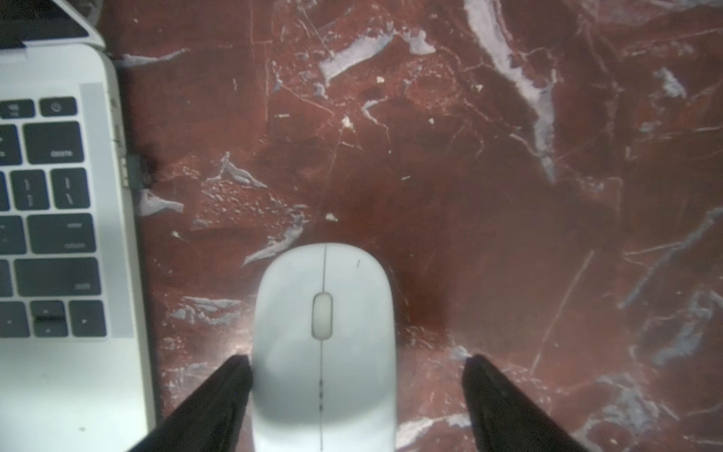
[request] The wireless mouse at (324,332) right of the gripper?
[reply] no
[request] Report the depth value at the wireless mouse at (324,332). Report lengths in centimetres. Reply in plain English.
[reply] It's 9.4 cm away.
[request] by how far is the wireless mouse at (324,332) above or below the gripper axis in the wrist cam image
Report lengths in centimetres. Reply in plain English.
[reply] Should be 1.2 cm up.
